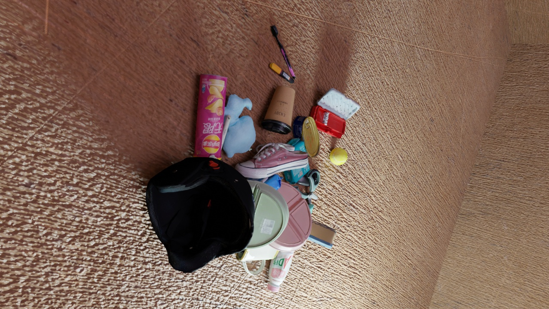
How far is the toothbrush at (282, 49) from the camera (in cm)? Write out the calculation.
Edge pixels: (272, 25), (293, 78)
True size across the line of sight ≈ 17.5 cm
Size in the image = √((293 - 272)² + (78 - 25)²) = 57 px
Focal length ≈ 390 px
Distance from the camera = focal length × true size / size in the image = 390 × 17.5 / 57 = 119.7 cm
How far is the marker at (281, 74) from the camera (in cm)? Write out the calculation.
Edge pixels: (269, 63), (293, 82)
True size across the line of sight ≈ 9.4 cm
Size in the image = √((293 - 269)² + (82 - 63)²) = 31 px
Distance from the camera = focal length × true size / size in the image = 390 × 9.4 / 31 = 118.3 cm
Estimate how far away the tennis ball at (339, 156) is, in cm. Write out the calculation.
Edge pixels: (329, 156), (347, 156)
True size across the line of sight ≈ 6.9 cm
Size in the image = 347 - 329 = 18 px
Distance from the camera = focal length × true size / size in the image = 390 × 6.9 / 18 = 149.5 cm
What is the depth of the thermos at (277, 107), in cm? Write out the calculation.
Edge pixels: (286, 86), (275, 132)
True size across the line of sight ≈ 14.2 cm
Size in the image = √((286 - 275)² + (132 - 86)²) = 47 px
Distance from the camera = focal length × true size / size in the image = 390 × 14.2 / 47 = 117.8 cm
